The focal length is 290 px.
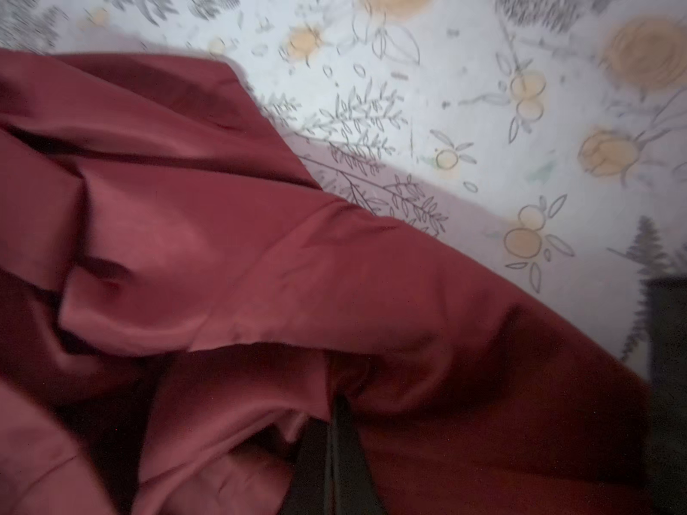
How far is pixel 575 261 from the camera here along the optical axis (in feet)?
0.37

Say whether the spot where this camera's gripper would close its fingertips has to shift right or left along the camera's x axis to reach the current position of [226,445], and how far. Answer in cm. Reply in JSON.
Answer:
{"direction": "left", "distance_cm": 3.2}

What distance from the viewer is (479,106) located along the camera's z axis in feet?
0.41

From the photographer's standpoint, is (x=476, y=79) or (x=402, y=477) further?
(x=476, y=79)

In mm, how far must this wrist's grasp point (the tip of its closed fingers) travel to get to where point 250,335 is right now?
36

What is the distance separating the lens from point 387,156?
12.9cm

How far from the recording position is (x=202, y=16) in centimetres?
15.3

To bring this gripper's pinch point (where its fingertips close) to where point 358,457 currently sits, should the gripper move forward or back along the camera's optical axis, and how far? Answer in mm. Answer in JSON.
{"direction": "back", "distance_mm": 27}

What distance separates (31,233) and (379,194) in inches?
5.01

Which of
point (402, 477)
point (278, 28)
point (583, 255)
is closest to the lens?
point (402, 477)

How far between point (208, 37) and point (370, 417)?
0.621 feet

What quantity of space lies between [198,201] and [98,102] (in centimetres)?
5.5

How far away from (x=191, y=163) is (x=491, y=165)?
0.400ft

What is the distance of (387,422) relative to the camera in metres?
0.10

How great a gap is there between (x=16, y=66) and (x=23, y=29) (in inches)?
5.28

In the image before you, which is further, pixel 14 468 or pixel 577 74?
pixel 577 74

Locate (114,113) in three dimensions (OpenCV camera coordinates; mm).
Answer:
(-86, -51, 103)

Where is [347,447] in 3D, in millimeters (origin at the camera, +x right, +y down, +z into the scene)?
(1, 43, 71)

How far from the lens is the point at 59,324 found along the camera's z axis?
0.316ft

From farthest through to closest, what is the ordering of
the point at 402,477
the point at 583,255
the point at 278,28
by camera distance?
the point at 278,28, the point at 583,255, the point at 402,477

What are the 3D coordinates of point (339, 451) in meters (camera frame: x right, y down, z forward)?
(-0.001, 0.044, 0.070)

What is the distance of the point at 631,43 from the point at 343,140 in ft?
0.39

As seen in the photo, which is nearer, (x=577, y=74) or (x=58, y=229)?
(x=58, y=229)

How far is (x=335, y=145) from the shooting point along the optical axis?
133 mm

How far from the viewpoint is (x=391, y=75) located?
0.432 feet

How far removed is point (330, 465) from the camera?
6.9cm

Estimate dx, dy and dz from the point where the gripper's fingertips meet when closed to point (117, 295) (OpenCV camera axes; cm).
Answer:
(-7.6, -3.6, 0.5)
